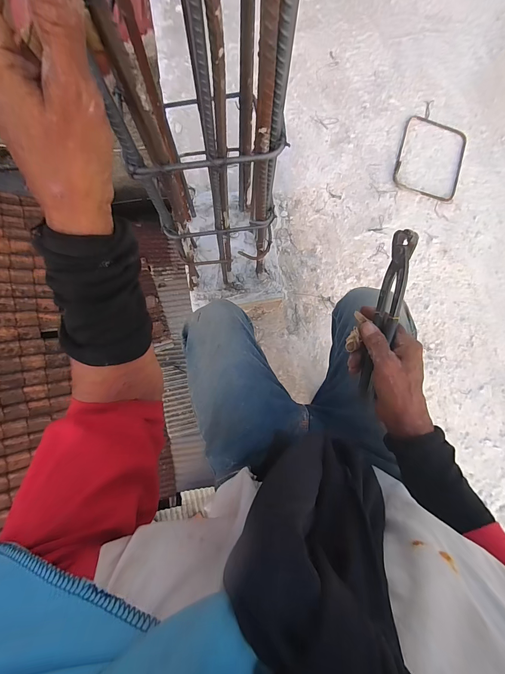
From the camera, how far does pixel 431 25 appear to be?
92.5cm

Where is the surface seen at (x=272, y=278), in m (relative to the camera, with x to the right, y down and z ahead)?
(0.051, -0.147, 0.765)

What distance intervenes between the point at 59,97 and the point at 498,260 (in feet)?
3.478

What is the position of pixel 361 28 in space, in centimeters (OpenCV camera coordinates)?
(33.1, -93.4, 91.7)

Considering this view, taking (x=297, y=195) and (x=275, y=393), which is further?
(x=297, y=195)

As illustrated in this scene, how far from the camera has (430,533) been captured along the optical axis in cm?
21.6

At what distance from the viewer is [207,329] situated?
555 mm

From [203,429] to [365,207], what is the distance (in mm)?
738

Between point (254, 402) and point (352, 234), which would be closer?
point (254, 402)

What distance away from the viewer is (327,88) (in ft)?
2.934

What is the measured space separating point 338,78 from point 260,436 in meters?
1.038

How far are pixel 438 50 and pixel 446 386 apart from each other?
3.285 feet

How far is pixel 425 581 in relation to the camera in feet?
0.569

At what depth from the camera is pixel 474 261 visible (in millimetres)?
845

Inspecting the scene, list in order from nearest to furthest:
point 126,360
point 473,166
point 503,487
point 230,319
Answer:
point 126,360, point 230,319, point 503,487, point 473,166

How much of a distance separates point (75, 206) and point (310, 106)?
3.108 ft

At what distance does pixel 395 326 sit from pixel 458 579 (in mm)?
266

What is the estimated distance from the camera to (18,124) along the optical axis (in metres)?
0.164

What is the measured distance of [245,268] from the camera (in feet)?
2.514

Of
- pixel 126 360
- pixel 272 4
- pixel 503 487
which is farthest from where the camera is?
pixel 503 487

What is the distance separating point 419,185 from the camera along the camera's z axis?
2.841 feet

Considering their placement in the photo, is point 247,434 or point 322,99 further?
point 322,99

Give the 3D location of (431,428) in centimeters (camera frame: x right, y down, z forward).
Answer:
(20.7, 10.6, 35.0)
